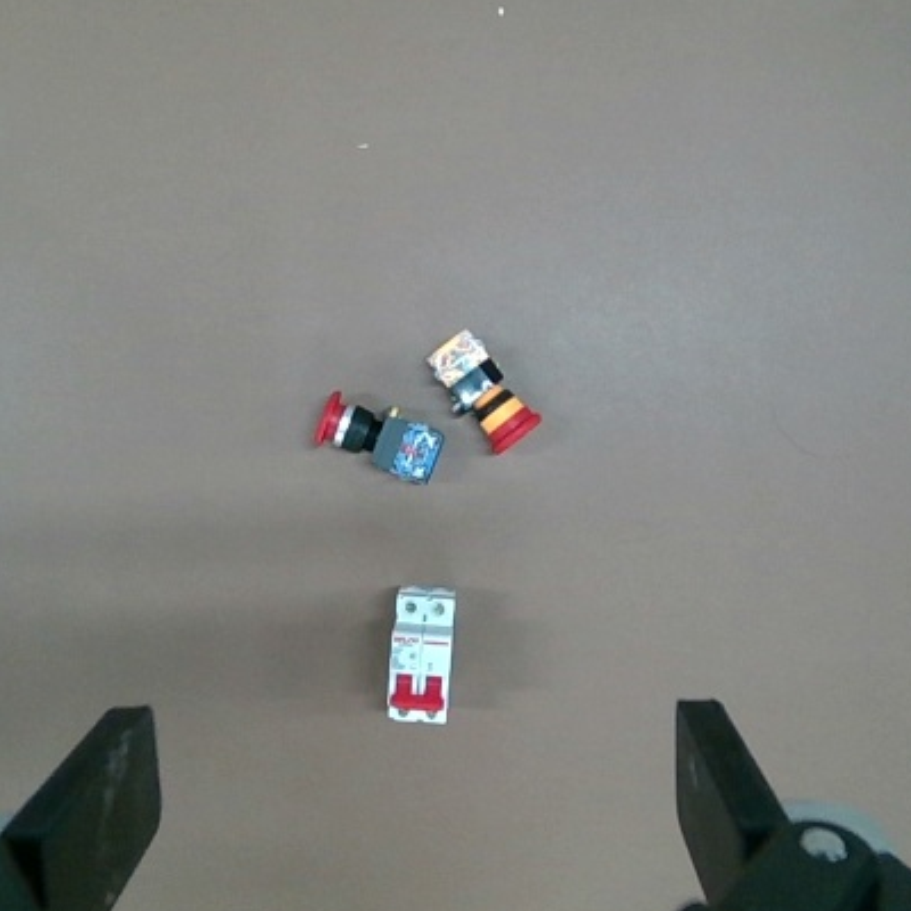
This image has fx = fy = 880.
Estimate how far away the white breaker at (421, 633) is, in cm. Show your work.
Physical span ≈ 7.6 cm
Edge pixels: (416, 719), (425, 588)
Span in the image = √((425 − 416)² + (719 − 588)²) = 131 px
Distance from the camera = focal length × physical span ÷ span in the image = 880 × 7.6 ÷ 131 = 51.1 cm
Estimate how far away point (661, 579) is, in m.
0.580
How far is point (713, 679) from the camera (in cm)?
57.9
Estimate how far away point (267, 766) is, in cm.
57.7
